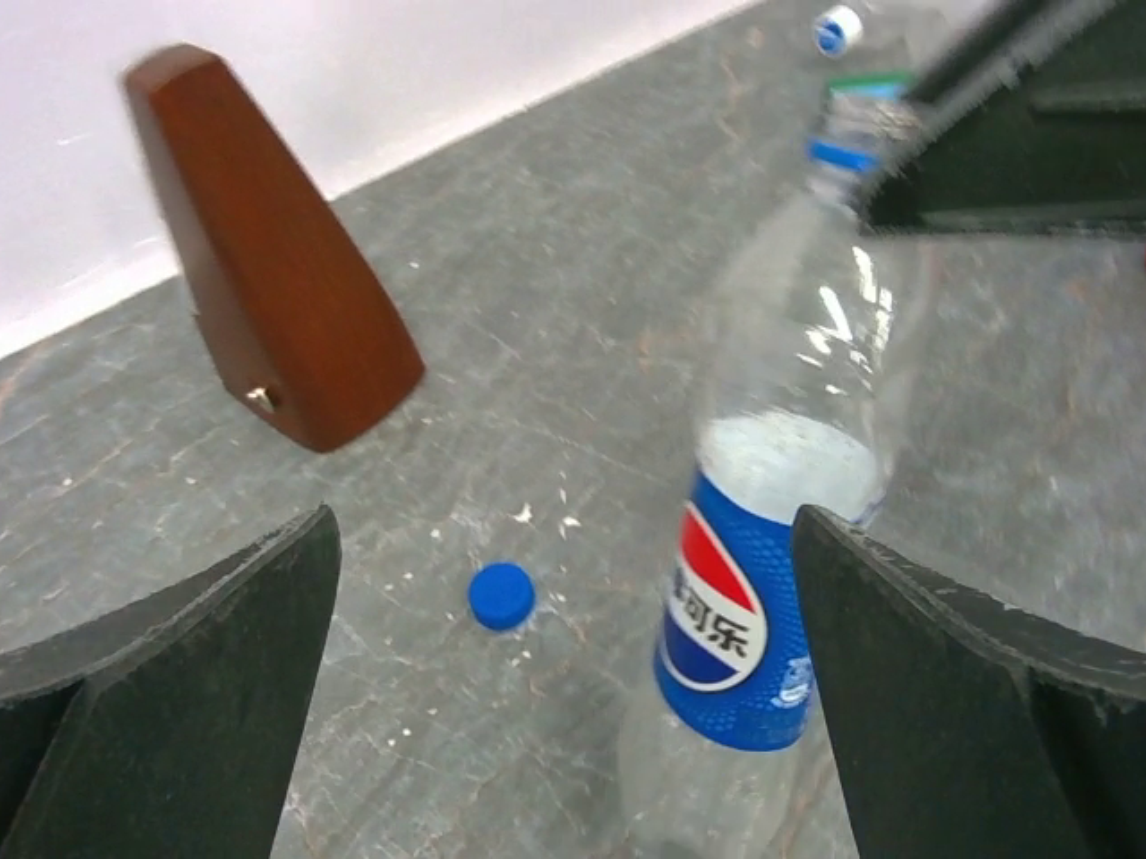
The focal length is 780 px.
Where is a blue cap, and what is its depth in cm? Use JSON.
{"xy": [504, 595], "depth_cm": 35.7}
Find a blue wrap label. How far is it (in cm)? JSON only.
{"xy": [729, 657], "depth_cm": 20.7}
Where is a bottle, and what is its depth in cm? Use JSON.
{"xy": [824, 290], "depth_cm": 16.3}
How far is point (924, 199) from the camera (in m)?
0.152
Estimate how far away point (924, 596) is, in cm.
10.0
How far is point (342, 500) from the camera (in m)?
0.418
